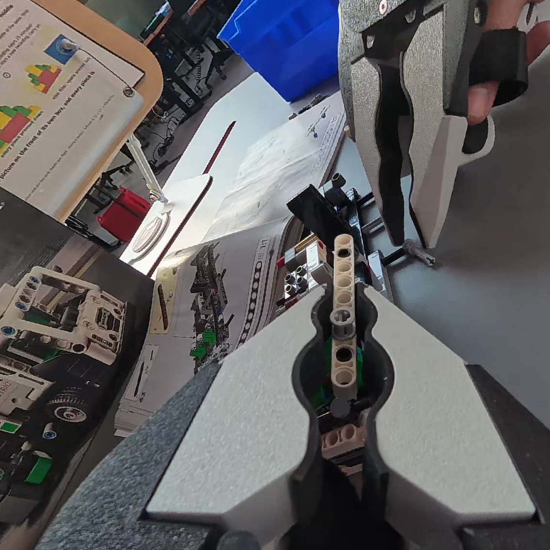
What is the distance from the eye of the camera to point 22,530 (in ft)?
1.140

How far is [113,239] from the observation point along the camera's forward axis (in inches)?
180.05

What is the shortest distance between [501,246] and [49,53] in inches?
21.55

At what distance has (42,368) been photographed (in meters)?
0.378

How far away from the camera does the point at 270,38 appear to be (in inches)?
18.90

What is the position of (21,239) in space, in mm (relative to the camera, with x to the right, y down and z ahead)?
(-208, -24, 388)

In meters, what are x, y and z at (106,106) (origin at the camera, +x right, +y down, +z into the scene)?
(-0.180, -0.183, 0.522)

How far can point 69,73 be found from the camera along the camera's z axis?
53.1 cm

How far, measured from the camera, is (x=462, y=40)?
0.166 metres

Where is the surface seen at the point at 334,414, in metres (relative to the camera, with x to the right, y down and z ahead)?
(0.024, 0.055, 0.144)

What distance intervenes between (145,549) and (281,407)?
0.034m

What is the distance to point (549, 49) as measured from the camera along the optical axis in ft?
0.796

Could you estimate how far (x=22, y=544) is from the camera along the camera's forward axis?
1.134 ft

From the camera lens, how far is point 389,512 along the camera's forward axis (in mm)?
64
